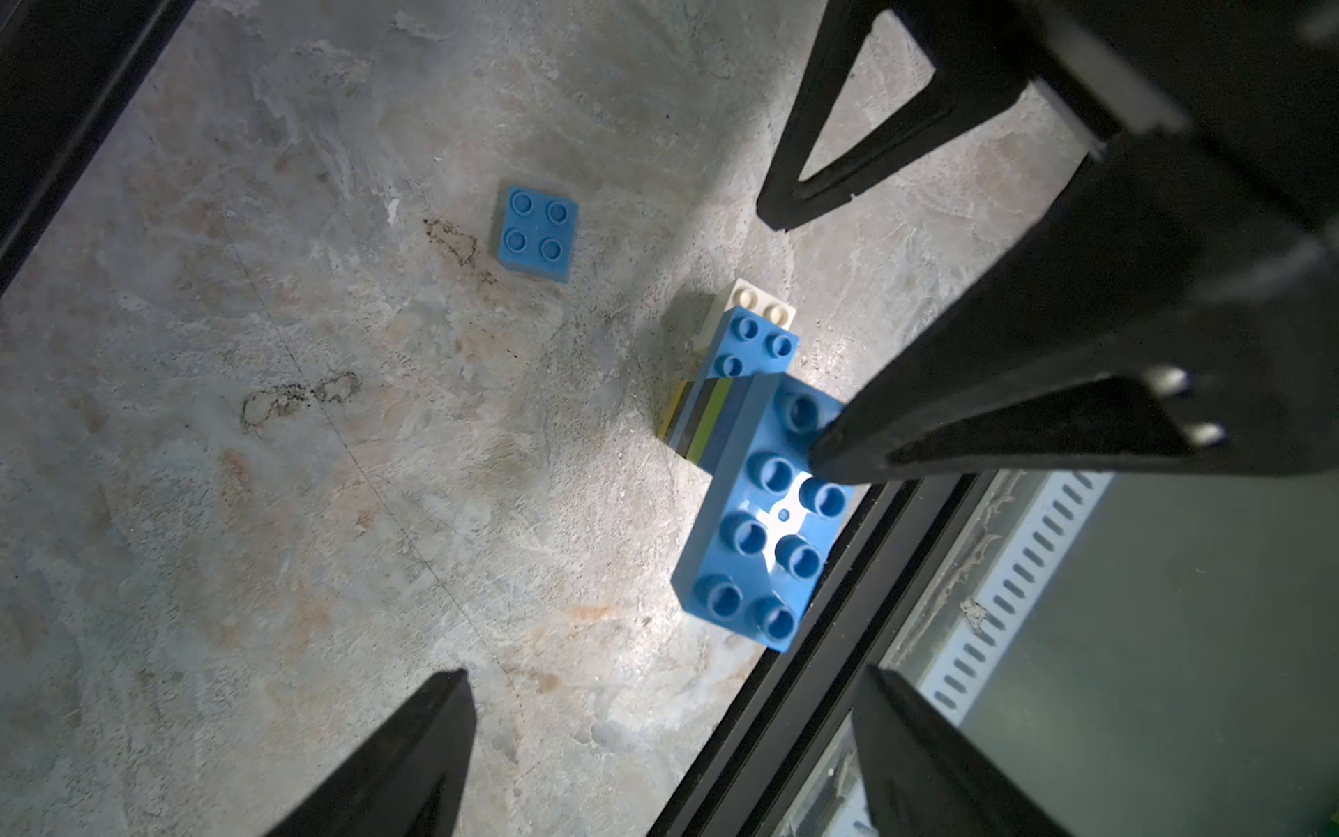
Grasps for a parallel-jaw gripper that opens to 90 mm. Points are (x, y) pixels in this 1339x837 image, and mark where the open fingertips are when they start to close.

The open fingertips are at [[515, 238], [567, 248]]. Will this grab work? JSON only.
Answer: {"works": false, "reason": "too_narrow"}

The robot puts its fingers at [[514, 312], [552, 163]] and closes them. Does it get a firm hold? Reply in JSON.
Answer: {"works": true}

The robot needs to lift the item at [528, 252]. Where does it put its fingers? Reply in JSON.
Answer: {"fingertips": [[485, 227], [597, 254]]}

